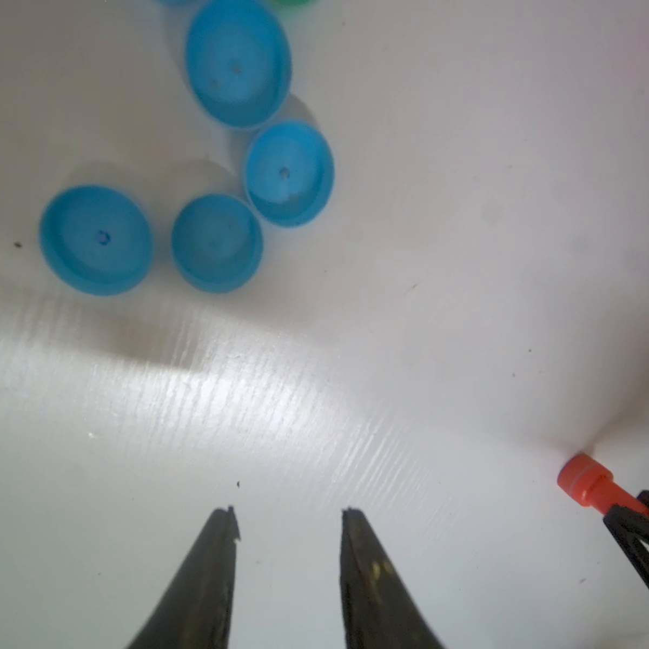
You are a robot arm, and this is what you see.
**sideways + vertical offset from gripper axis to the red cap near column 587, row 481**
Right: 18.1 cm, down: 9.2 cm.

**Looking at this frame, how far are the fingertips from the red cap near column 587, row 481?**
22.3 cm.

